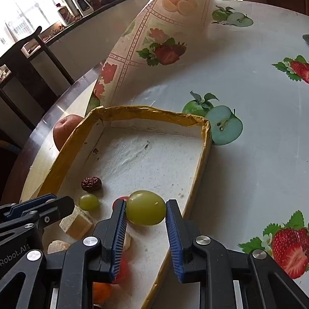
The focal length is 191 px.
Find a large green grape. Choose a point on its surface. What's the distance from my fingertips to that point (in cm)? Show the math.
Where the fingertips would meet: at (146, 208), depth ≈ 12.9 cm
Large green grape: at (145, 208), depth ≈ 11.1 cm
Forward = object depth − fingertip depth = 11.1 − 12.9 = -1.8 cm
Right of the fingertips ≈ -0.1 cm
Down from the fingertips ≈ -0.5 cm
Distance = √(forward² + right² + down²) = √((-1.8)² + (-0.1)² + (-0.5)²) = 1.9 cm
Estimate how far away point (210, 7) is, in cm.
31.0
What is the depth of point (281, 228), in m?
0.15
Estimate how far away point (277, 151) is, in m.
0.19
